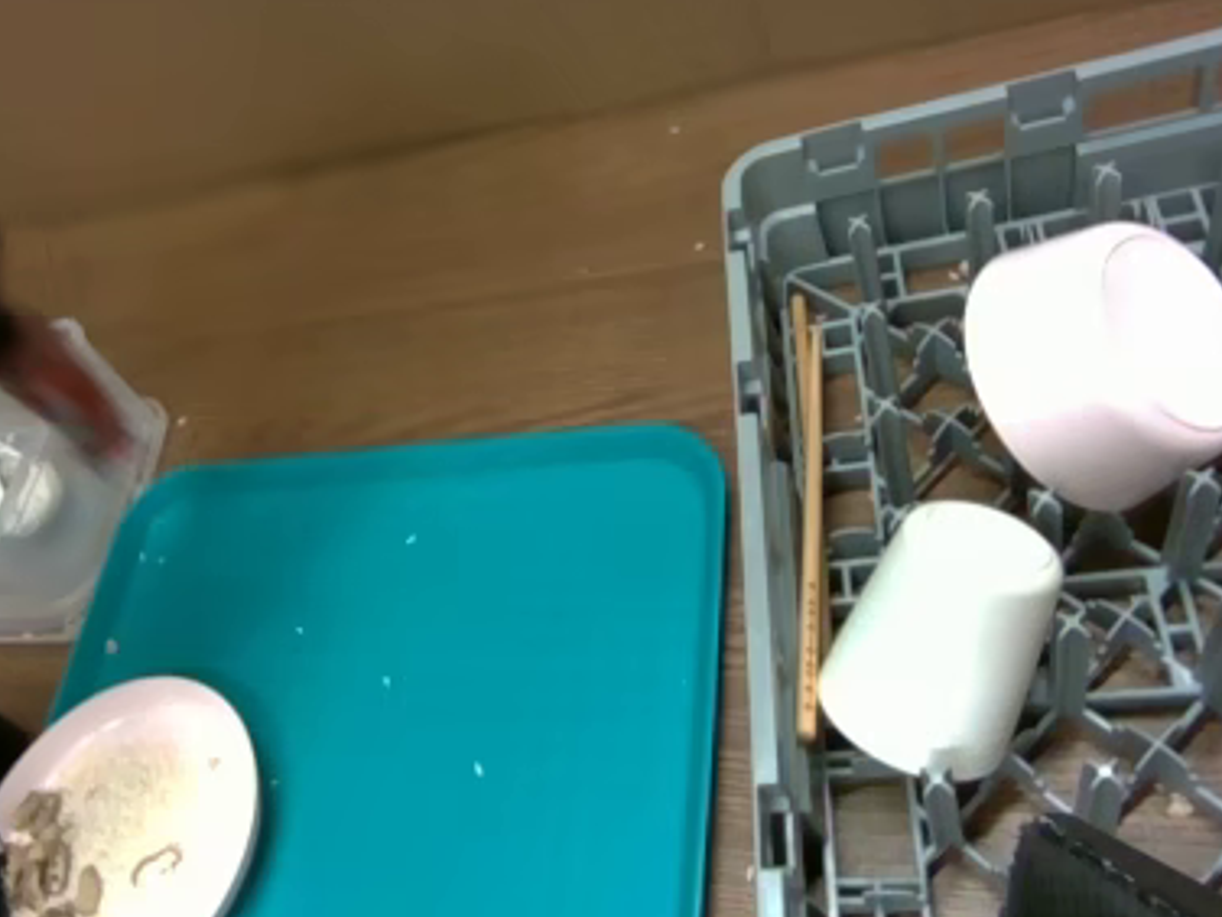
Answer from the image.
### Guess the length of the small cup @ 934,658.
About 10.1 centimetres.

